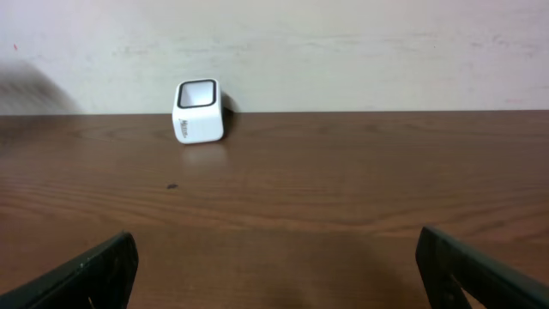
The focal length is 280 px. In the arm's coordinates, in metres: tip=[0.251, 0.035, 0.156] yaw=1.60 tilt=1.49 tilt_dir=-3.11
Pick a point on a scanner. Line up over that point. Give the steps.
Scanner: at (198, 112)
Spot straight below the gripper: below the picture
Gap right in the picture ≈ -0.140 m
Gap up in the picture ≈ 0.395 m
Picture right, in the arm's axes = (cos(yaw), sin(yaw)) = (cos(1.60), sin(1.60)) = (-0.029, 1.000)
Picture up, in the arm's axes = (-sin(yaw), cos(yaw)) = (-1.000, -0.029)
Move = gap right · picture right + gap up · picture up = -0.140 · (-0.029, 1.000) + 0.395 · (-1.000, -0.029) = (-0.391, -0.151) m
Goal = tip + move = (0.251, 0.035) + (-0.391, -0.151) = (-0.140, -0.116) m
Distance to move = √((-0.391)² + (-0.151)²) = 0.419 m
Lined up already (within 0.02 m)? 0.419 ≥ 0.02, so no
